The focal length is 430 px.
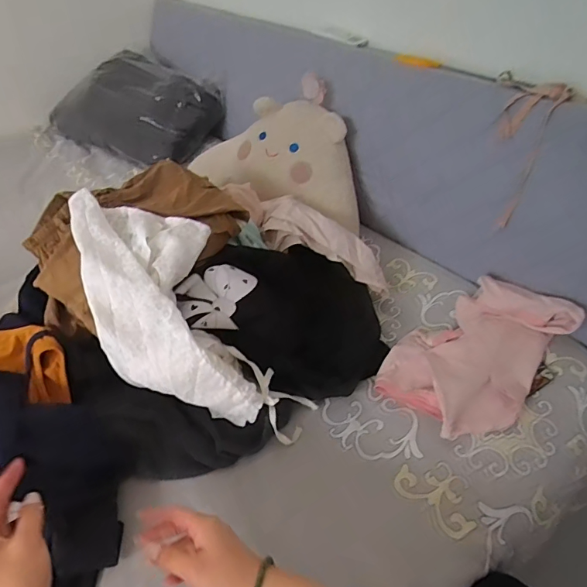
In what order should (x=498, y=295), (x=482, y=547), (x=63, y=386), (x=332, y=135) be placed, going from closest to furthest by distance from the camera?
(x=482, y=547) < (x=63, y=386) < (x=498, y=295) < (x=332, y=135)

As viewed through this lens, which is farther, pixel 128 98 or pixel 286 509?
pixel 128 98

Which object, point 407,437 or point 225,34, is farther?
point 225,34

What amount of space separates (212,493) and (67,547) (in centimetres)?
17.2

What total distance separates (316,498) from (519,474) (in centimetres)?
27.0

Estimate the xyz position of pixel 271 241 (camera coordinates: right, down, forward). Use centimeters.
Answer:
(-3.9, -9.2, 75.9)

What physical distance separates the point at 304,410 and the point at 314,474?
0.323ft

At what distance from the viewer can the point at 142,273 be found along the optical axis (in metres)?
0.544

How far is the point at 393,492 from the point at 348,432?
0.099 meters

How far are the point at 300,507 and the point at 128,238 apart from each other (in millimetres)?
424

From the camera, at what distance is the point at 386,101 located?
37.06 inches

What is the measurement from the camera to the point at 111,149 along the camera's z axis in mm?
1159

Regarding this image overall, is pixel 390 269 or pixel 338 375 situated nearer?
pixel 338 375

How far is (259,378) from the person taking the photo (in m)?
0.567

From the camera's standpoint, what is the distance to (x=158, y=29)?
130.0 centimetres

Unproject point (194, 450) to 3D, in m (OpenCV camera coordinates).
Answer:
(-0.132, 0.210, 0.581)

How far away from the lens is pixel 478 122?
76.0cm

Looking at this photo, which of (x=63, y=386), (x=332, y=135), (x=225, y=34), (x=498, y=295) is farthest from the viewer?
(x=225, y=34)

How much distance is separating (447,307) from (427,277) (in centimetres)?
7.8

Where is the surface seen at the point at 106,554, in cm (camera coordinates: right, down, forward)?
(-21.5, 30.0, 49.9)

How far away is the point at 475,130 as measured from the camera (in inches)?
30.55

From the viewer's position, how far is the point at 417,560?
503 millimetres

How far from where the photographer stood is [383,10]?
3.699ft
